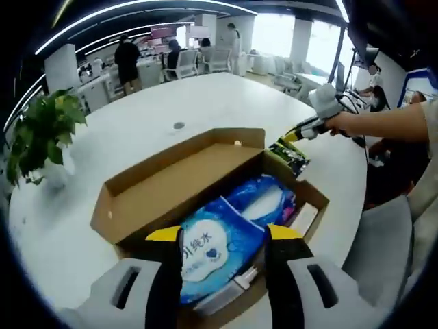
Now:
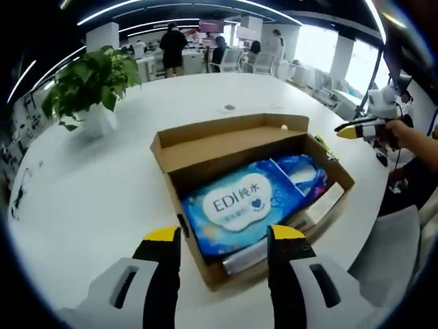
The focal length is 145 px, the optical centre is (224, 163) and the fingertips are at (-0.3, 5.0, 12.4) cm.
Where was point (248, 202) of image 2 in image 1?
[202, 253]
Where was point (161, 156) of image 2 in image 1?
[109, 218]
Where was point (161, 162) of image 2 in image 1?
[108, 231]
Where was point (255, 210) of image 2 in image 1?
[212, 260]
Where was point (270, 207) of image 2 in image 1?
[228, 254]
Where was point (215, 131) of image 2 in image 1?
[164, 164]
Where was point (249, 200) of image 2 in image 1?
[203, 251]
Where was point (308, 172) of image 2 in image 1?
[271, 197]
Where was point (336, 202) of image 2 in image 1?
[310, 226]
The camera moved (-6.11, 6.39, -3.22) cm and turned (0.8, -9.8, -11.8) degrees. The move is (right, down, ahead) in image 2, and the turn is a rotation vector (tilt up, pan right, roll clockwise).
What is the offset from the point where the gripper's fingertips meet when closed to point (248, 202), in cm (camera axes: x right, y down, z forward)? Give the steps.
In image 1: (202, 253)
Lens distortion: too large to triangulate
Depth by eye ≈ 20.7 cm
Right of the camera ≈ 3.5 cm
Down from the camera ≈ 5.8 cm
Offset = (right, down, depth) − fingertips = (3.5, 5.8, 20.7) − (-0.3, 5.0, 12.4) = (3.8, 0.8, 8.3) cm
Between the fingers? no
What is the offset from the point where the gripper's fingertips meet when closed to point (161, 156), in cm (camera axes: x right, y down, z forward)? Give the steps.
In image 1: (109, 218)
Lens distortion: too large to triangulate
Depth by eye ≈ 22.1 cm
Right of the camera ≈ -10.4 cm
Down from the camera ≈ -1.1 cm
Offset = (right, down, depth) − fingertips = (-10.4, -1.1, 22.1) − (-0.3, 5.0, 12.4) = (-10.1, -6.1, 9.7) cm
Between the fingers? no
